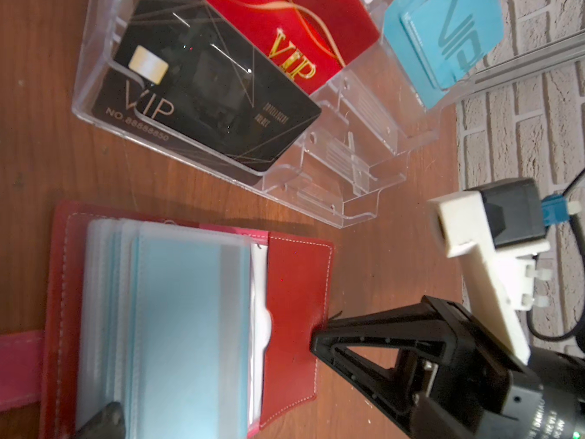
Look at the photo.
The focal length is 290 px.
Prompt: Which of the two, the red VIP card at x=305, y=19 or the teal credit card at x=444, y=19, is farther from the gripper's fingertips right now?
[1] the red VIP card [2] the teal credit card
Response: [2]

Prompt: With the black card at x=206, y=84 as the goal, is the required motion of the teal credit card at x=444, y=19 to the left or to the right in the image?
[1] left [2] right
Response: [1]

